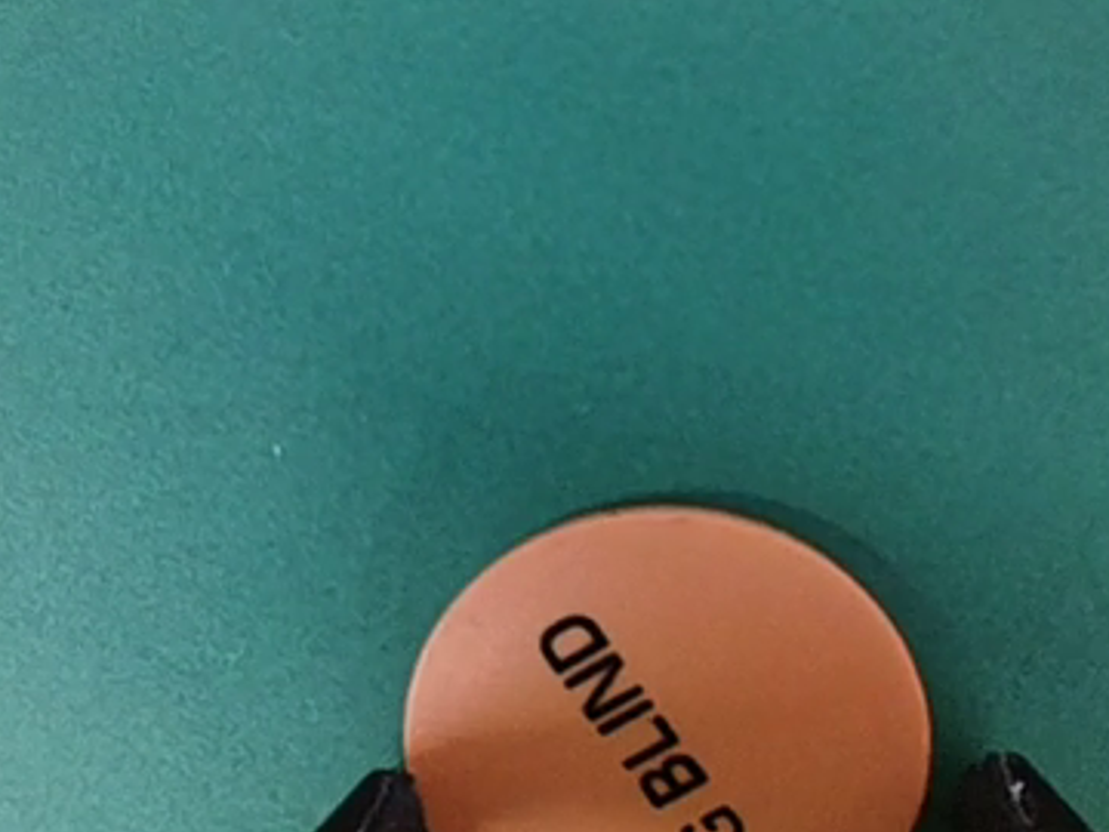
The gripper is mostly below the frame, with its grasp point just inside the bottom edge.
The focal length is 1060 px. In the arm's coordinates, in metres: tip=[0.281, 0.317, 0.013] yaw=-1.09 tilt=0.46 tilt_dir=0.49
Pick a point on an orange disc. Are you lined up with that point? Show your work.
Orange disc: at (666, 722)
Where the gripper would land: (698, 823)
Offset right in the image ≈ -0.003 m
Offset up in the image ≈ 0.014 m
Image right, in the arm's axes = (cos(yaw), sin(yaw)) = (cos(-1.09), sin(-1.09)) = (0.462, -0.887)
Image up, in the arm's axes = (-sin(yaw), cos(yaw)) = (0.887, 0.462)
Move = offset right × image right + offset up × image up = -0.003 × (0.462, -0.887) + 0.014 × (0.887, 0.462) = (0.011, 0.009) m
Target = tip + move = (0.281, 0.317) + (0.011, 0.009) = (0.292, 0.326) m
Distance to move = √(0.011² + 0.009²) = 0.014 m
Lined up (within 0.02 m)? 0.014 < 0.02, so yes
